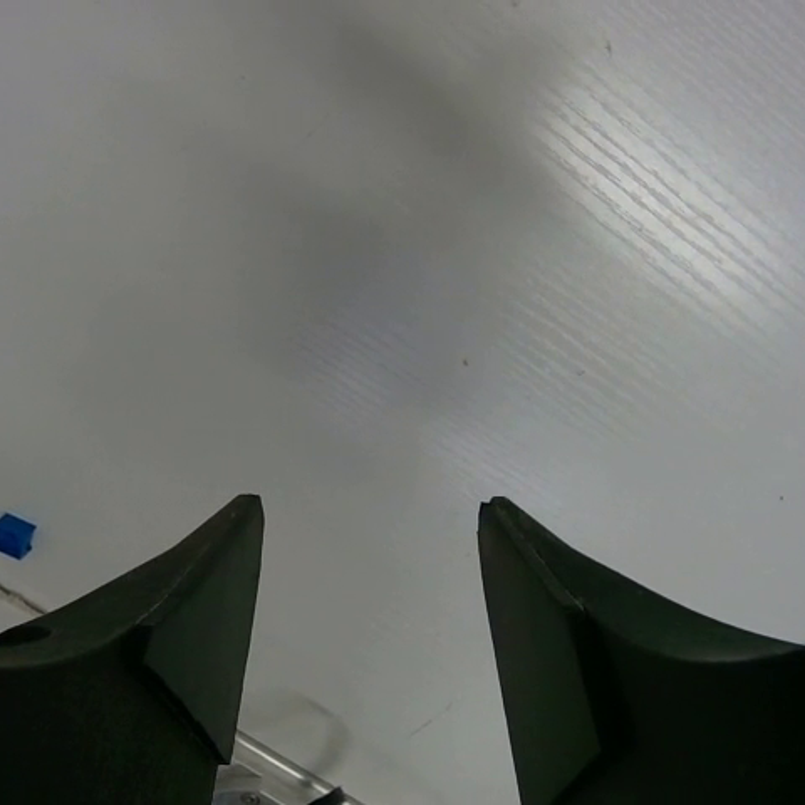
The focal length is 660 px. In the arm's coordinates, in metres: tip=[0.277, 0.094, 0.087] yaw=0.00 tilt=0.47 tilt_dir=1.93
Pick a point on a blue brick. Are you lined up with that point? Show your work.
Blue brick: at (12, 535)
Going straight down, the gripper lands at: (421, 355)
Offset right in the image ~ -0.188 m
Offset up in the image ~ -0.096 m
Image right, in the arm's axes = (cos(yaw), sin(yaw)) = (cos(0.00), sin(0.00)) = (1.000, 0.000)
Image up, in the arm's axes = (-sin(yaw), cos(yaw)) = (0.000, 1.000)
Move = offset right * image right + offset up * image up = -0.188 * (1.000, 0.000) + (-0.096) * (0.000, 1.000) = (-0.188, -0.096) m
Target = tip + move = (0.277, 0.094) + (-0.188, -0.096) = (0.089, -0.002) m
Distance to move = sqrt((-0.188)**2 + (-0.096)**2) = 0.211 m
Lined up (within 0.02 m)? 0.211 >= 0.02, so no
